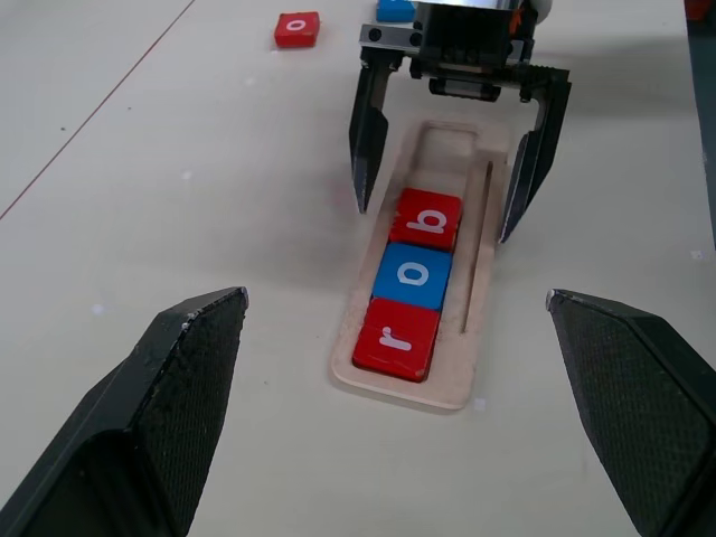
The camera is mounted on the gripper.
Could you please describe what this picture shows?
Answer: A robot gripper is positioned over a light-coloured table, above a wooden tray holding red and blue letter tiles, with another gripper's dark fingers at the near edges and a few more coloured pieces farther away.
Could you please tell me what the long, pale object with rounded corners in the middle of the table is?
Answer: It appears to be a wooden tray with a recessed section and a narrow groove along one side.
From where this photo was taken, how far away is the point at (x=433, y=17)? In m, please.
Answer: Approx. 0.175 m
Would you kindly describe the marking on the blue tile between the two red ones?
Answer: It has a white, rounded letter that looks like an "o".
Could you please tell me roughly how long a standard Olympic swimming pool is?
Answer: A standard Olympic swimming pool is 50 metres long.
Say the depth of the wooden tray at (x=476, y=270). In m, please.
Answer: Approx. 0.204 m
